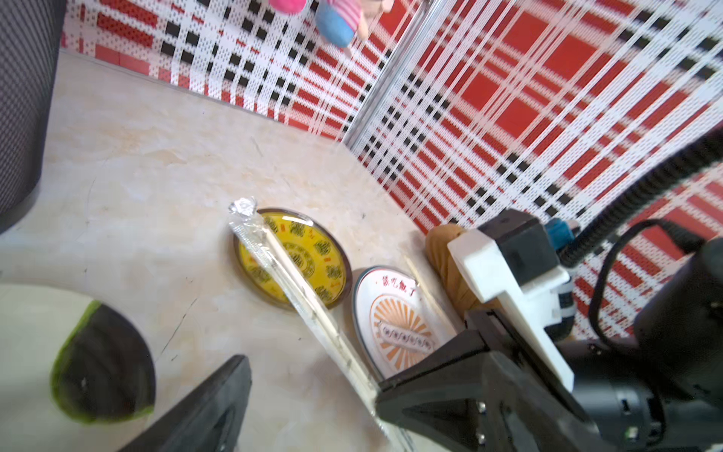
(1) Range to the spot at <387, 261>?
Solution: 45.4 cm.
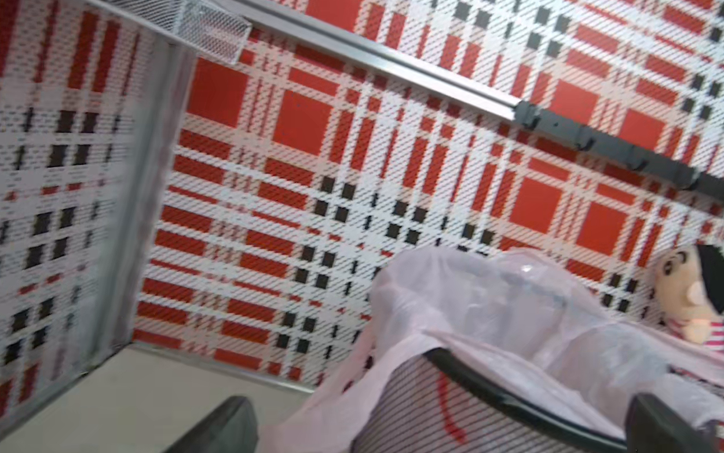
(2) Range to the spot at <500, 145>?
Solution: 54.7 cm.
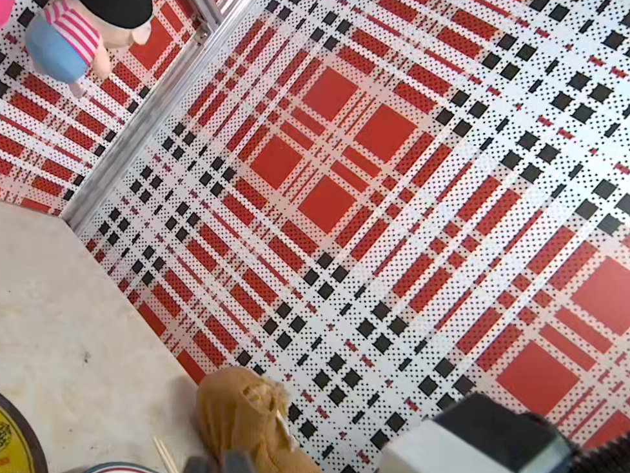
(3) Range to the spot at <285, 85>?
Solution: 77.7 cm.
